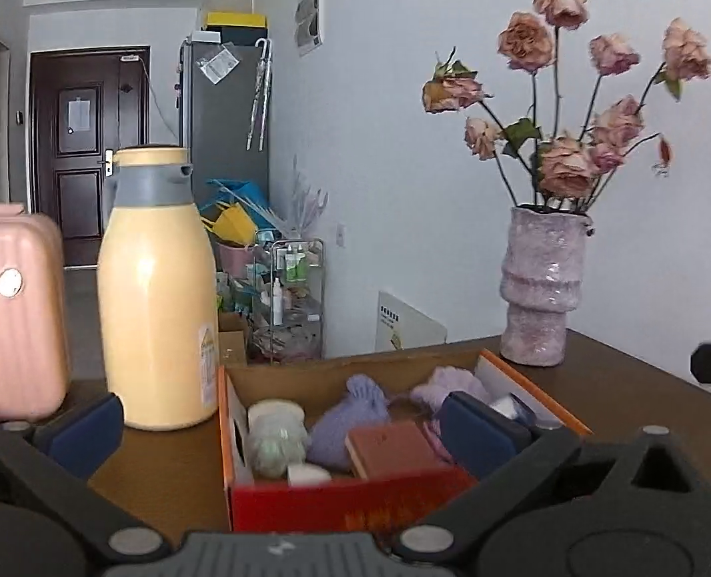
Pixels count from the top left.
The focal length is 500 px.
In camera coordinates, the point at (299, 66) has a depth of 95.4 inches.
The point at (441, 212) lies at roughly 55.1 inches from the camera.
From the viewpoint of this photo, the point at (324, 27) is 81.1 inches away.
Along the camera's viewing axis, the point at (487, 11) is 42.3 inches out.
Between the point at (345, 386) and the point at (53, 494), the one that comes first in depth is the point at (53, 494).
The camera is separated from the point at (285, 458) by 17.4 inches.
